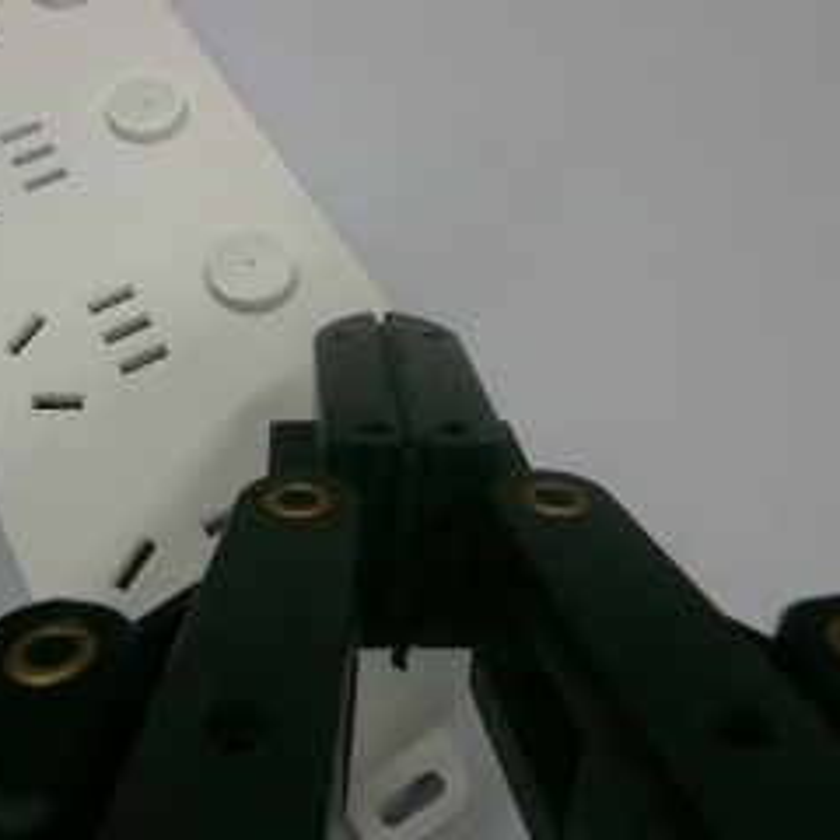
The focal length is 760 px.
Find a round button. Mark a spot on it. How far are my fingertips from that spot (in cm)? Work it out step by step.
Where the fingertips would meet: at (359, 387), depth ~ 10.8 cm
Round button: at (250, 267), depth ~ 12.6 cm
Ahead = object depth - fingertip depth = 12.6 - 10.8 = 1.8 cm
Right of the fingertips ~ -1.7 cm
Down from the fingertips ~ -2.1 cm
Total distance = sqrt(ahead**2 + right**2 + down**2) = sqrt(1.8**2 + (-1.7)**2 + (-2.1)**2) = 3.2 cm
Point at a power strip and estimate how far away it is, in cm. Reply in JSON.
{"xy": [127, 264], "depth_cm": 12.8}
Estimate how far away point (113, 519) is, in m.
0.11
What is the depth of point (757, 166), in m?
0.18
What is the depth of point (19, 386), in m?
0.12
